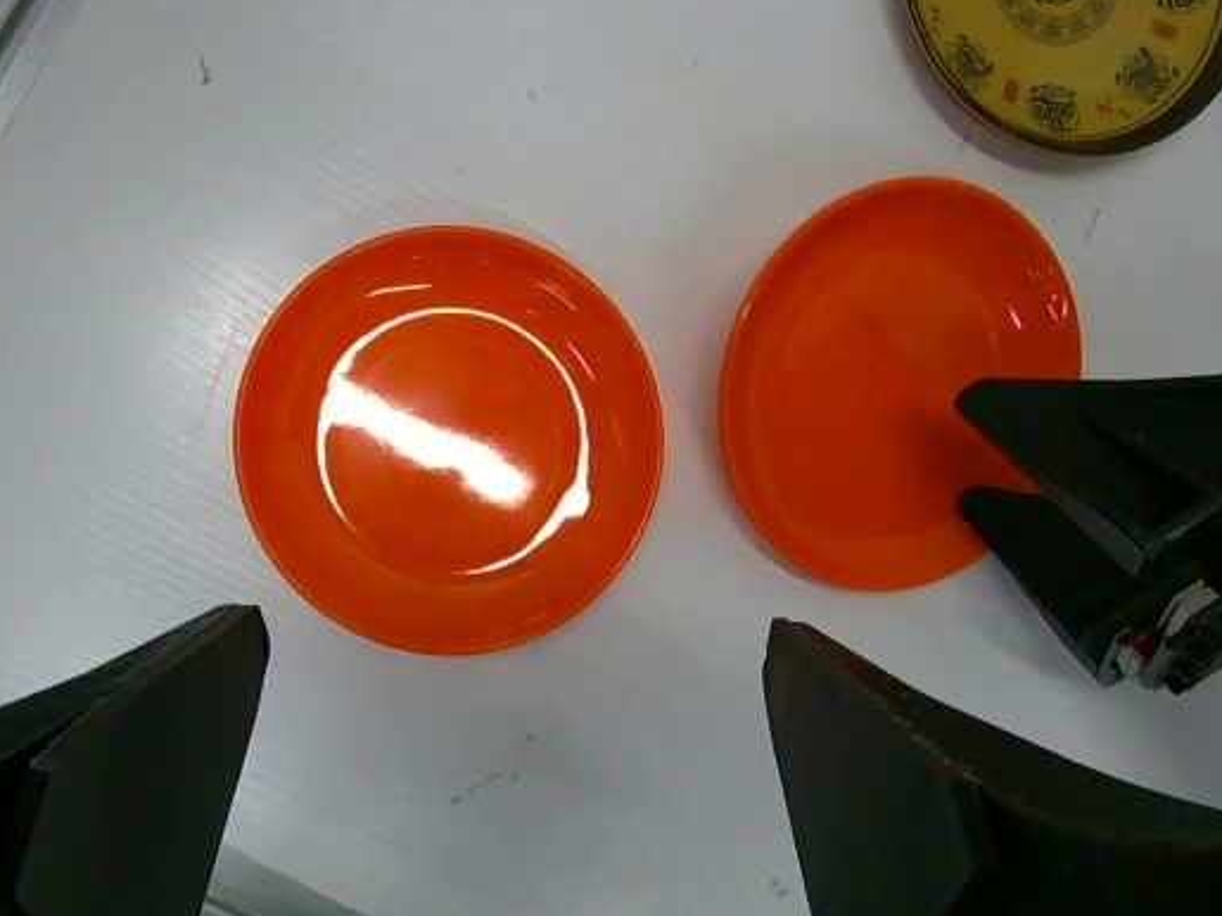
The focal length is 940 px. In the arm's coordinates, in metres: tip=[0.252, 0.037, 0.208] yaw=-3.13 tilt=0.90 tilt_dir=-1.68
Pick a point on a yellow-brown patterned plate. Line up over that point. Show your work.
Yellow-brown patterned plate: at (1085, 53)
Spot straight below the gripper: (452, 578)
Offset right in the image ~ 0.248 m
Offset up in the image ~ 0.209 m
Image right, in the arm's axes = (cos(yaw), sin(yaw)) = (cos(-3.13), sin(-3.13)) = (-1.000, -0.012)
Image up, in the arm's axes = (-sin(yaw), cos(yaw)) = (0.012, -1.000)
Move = offset right * image right + offset up * image up = 0.248 * (-1.000, -0.012) + 0.209 * (0.012, -1.000) = (-0.245, -0.212) m
New position = tip + move = (0.252, 0.037) + (-0.245, -0.212) = (0.007, -0.175) m
Distance to move = sqrt((-0.245)**2 + (-0.212)**2) = 0.324 m
Lined up to begin with (within 0.02 m)? 0.324 >= 0.02, so no
